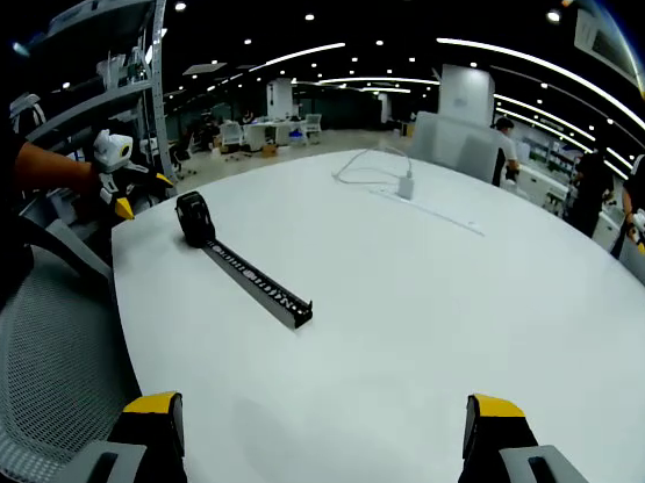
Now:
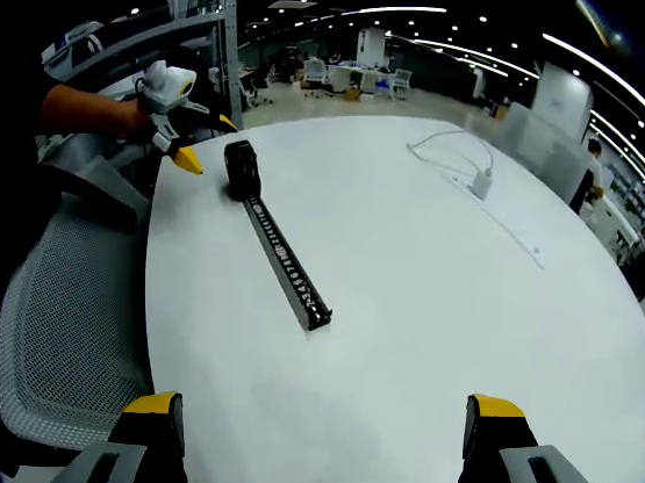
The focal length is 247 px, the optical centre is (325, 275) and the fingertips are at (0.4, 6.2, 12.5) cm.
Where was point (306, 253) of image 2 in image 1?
[271, 272]
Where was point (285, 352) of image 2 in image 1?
[276, 349]
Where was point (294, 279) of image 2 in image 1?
[268, 291]
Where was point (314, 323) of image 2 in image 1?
[299, 319]
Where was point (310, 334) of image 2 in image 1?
[298, 331]
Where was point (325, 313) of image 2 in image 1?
[306, 308]
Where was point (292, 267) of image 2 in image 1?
[263, 283]
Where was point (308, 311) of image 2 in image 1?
[291, 311]
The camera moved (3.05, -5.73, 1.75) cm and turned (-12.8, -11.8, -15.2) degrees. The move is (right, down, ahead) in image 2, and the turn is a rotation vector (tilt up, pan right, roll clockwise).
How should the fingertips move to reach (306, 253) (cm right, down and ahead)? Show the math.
Same point in image 1: (271, 272)
Lens distortion: small
Corrected for the turn = (271, 272) rotated by (12.8, 11.8, 15.2) degrees = (332, 209)
Parallax in y = 209 - 253 = -44 px
Pixels from centre = 209 - 275 = -66 px
Depth = (focal length · move down - pixels from centre · move ahead) / parallax = (247 · (-5.73) - (-66) · 1.75) / (-44) = (-1415.31 - (-115.5)) / (-44) = -1299.81 / (-44) = 29.5 cm
Right of the camera = (x - centre x) · depth / focal length = (306 - 325) · 29.5 / 247 = -2.3 cm
Down from the camera = (y - centre y) · depth / focal length = (253 - 275) · 29.5 / 247 = -2.6 cm
From the fingertips = (right, down, depth) - fingertips = (-2.3, -2.6, 29.5) - (0.4, 6.2, 12.5) = (-2.7, -8.8, 17.0) cm
Is that point where the fingertips would close? no
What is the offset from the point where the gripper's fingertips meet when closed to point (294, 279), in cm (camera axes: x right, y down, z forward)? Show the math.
Same point in image 1: (268, 291)
Lens distortion: small
Corrected for the turn = (268, 291) rotated by (12.8, 11.8, 15.2) degrees = (324, 227)
Parallax in y = 227 - 279 = -52 px
Pixels from centre = 227 - 275 = -48 px
Depth = (focal length · move down - pixels from centre · move ahead) / parallax = (247 · (-5.73) - (-48) · 1.75) / (-52) = (-1415.31 - (-84)) / (-52) = -1331.31 / (-52) = 25.6 cm
Right of the camera = (x - centre x) · depth / focal length = (294 - 325) · 25.6 / 247 = -3.2 cm
Down from the camera = (y - centre y) · depth / focal length = (279 - 275) · 25.6 / 247 = 0.4 cm
From the fingertips = (right, down, depth) - fingertips = (-3.2, 0.4, 25.6) - (0.4, 6.2, 12.5) = (-3.6, -5.8, 13.1) cm
Is that point where the fingertips would close? no
